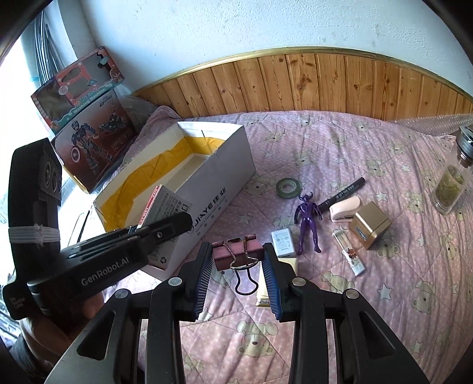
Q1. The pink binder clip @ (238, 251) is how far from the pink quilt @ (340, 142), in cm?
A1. roughly 43.2 cm

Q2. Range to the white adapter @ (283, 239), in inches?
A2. roughly 10.5 in

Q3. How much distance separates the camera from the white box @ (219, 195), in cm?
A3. roughly 32.5 cm

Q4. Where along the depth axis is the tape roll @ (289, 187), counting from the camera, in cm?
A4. roughly 34.9 cm

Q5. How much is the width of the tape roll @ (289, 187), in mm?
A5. roughly 52 mm

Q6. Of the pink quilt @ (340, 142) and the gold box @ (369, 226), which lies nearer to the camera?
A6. the gold box

